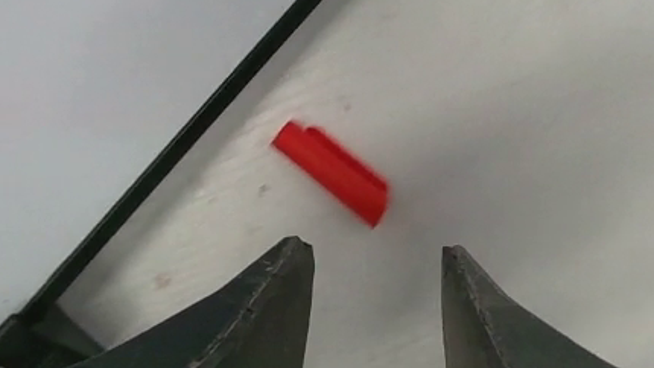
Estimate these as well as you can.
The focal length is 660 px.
Query: Based on the image, should the gripper go left or right to retreat from the red marker cap at pixel (342, 174)?
Result: right
Query: Would a 8 cm advance along the gripper axis leave the fingertips short of the level of the red marker cap at pixel (342, 174)? True or false?
Result: false
